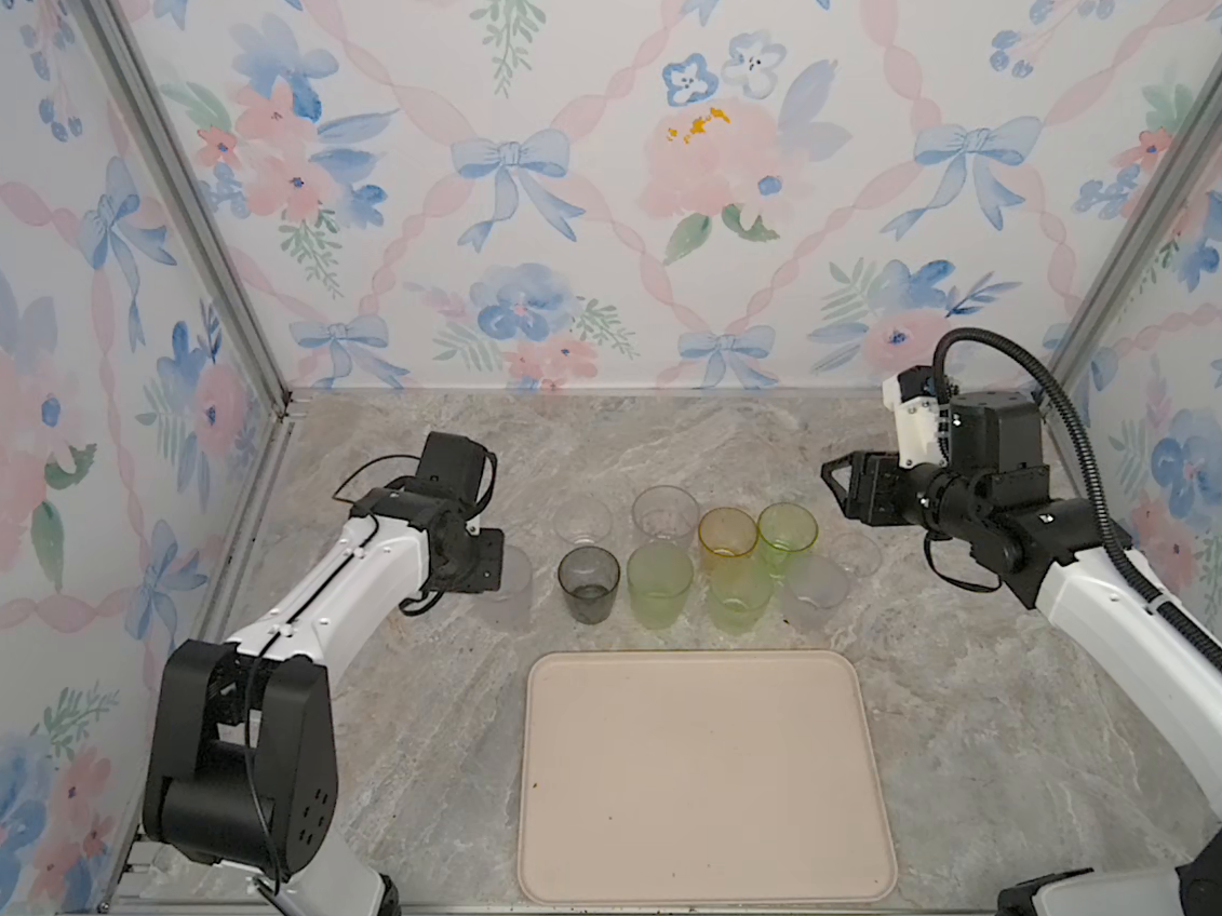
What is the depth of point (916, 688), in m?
0.945
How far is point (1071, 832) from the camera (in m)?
0.842
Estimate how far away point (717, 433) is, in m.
1.204
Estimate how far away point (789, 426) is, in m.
1.220
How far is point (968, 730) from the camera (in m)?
0.914
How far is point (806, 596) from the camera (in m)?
1.003
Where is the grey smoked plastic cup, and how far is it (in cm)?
(589, 580), 104.2 cm
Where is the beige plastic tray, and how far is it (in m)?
(653, 777), 0.869 m
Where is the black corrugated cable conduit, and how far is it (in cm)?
(1221, 654), 48.0 cm
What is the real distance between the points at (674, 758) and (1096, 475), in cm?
51.9
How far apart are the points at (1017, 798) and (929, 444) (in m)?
0.418
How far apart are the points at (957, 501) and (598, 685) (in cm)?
47.6
